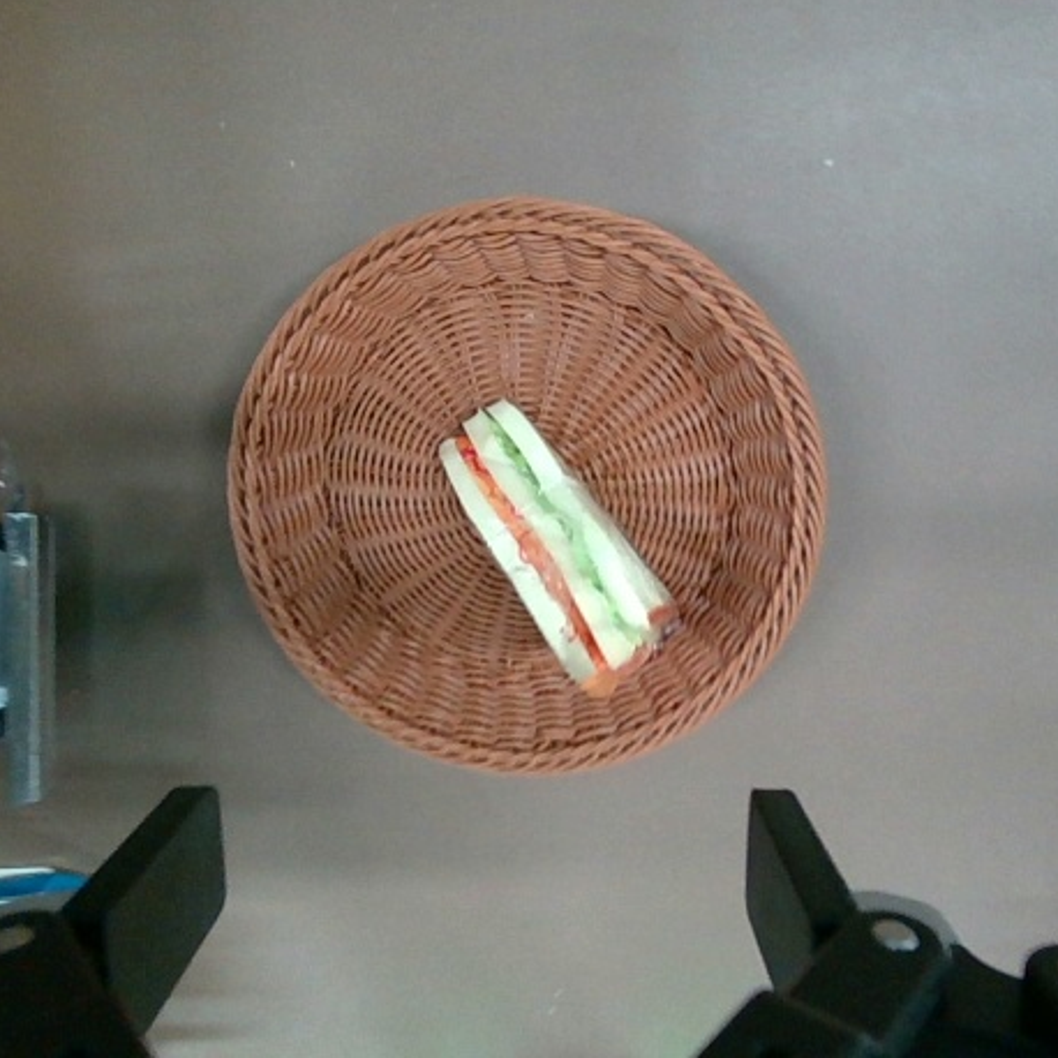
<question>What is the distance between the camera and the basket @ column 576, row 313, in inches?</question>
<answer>17.7</answer>
